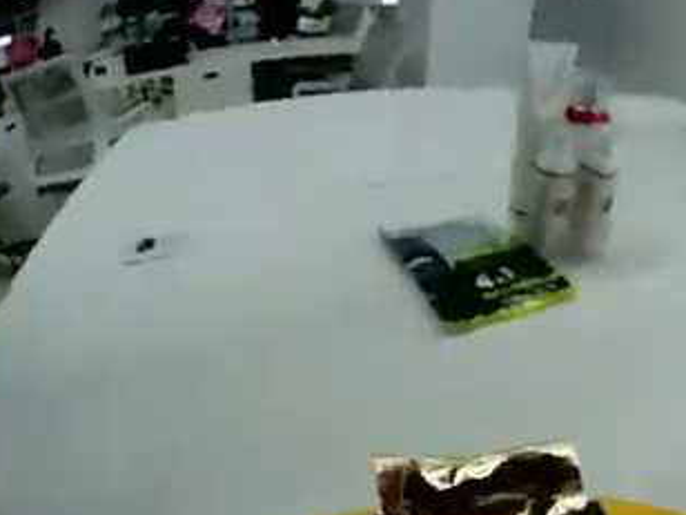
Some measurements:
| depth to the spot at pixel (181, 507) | 0.218 metres. |
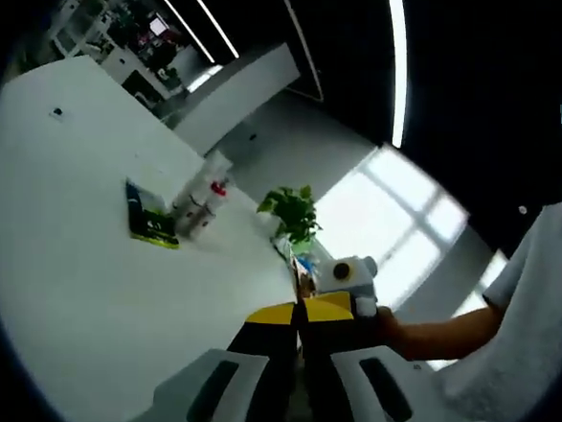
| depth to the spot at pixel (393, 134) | 2.168 metres. |
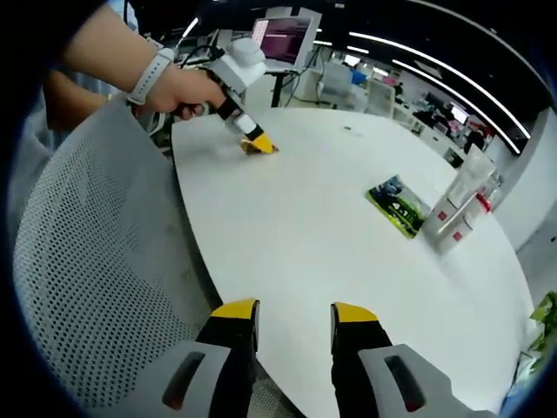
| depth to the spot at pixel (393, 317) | 0.170 metres. |
